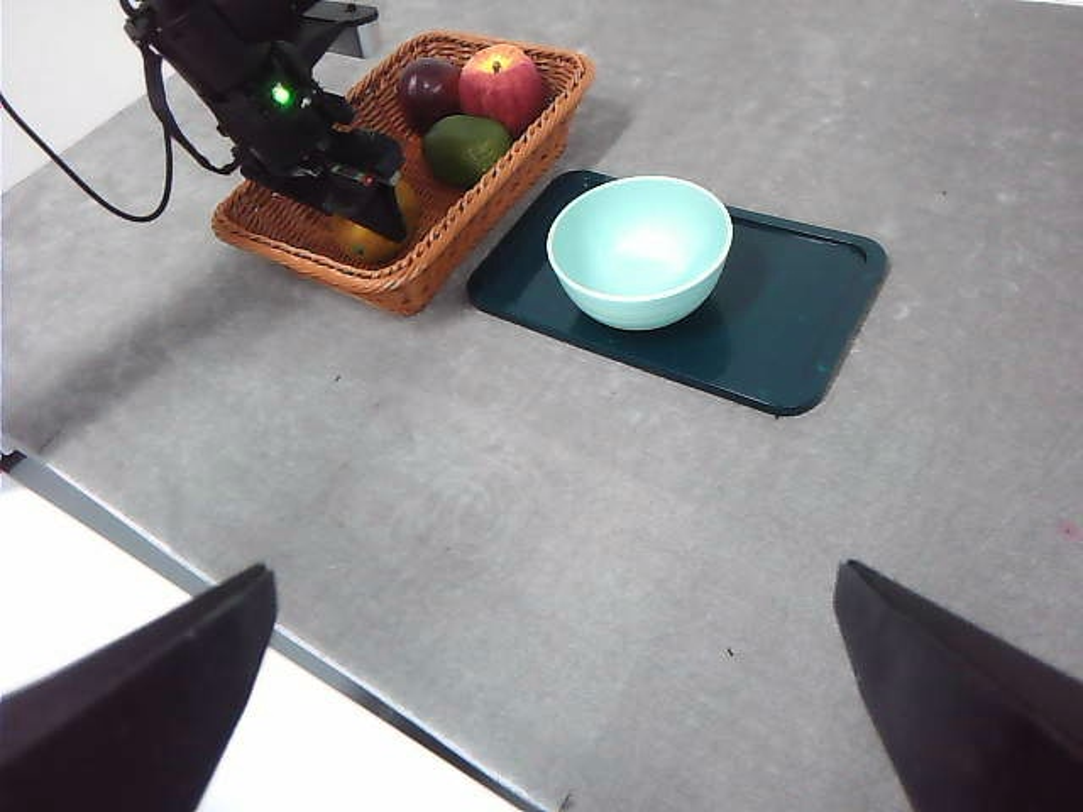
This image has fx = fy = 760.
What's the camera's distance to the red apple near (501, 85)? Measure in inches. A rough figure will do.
24 in

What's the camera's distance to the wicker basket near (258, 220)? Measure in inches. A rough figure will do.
24 in

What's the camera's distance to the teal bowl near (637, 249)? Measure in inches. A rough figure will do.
21 in

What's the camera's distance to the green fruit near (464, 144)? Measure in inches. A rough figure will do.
23 in

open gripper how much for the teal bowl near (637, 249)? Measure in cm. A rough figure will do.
11 cm

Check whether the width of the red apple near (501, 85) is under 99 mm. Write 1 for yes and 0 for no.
1

